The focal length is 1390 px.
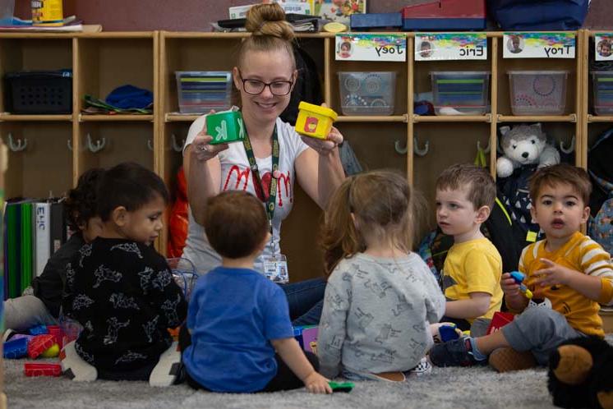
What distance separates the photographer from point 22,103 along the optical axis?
6.60m

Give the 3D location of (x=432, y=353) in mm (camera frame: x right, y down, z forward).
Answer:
(384, 454, 4234)

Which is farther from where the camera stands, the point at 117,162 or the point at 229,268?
the point at 117,162

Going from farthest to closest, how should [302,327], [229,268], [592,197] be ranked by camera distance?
[592,197], [302,327], [229,268]

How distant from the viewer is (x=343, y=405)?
3190 mm

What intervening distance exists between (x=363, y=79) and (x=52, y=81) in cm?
147

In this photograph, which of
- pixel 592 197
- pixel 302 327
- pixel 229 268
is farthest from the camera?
pixel 592 197

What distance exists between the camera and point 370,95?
6616 millimetres

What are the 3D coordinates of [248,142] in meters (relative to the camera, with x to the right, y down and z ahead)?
(-0.20, -0.22, 4.89)

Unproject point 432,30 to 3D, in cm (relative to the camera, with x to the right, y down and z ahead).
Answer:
(59, -81, 647)

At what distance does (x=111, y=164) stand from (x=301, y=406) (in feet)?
13.7

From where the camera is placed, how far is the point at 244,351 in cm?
335

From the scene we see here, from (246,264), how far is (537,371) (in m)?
0.99

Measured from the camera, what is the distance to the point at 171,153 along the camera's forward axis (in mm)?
6715

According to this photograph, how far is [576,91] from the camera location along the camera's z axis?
6.49 meters

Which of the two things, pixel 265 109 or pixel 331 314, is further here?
pixel 265 109

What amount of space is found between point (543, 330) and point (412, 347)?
1.38 ft

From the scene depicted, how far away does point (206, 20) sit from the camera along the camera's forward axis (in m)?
7.08

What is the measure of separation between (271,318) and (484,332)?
1.19m

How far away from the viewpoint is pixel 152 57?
709 cm

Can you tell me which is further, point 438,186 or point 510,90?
point 510,90

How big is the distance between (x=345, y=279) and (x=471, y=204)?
43.3 inches

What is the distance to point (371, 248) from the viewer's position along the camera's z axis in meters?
3.67
